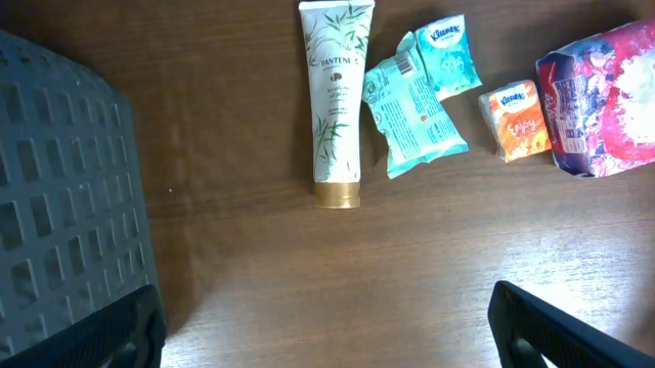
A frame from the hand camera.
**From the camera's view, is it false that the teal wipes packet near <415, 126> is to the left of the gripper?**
Yes

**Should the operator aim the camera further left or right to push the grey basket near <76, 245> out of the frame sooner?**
Right

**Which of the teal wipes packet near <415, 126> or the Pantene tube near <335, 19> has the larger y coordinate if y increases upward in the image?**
The Pantene tube

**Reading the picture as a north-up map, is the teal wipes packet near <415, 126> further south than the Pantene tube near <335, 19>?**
Yes

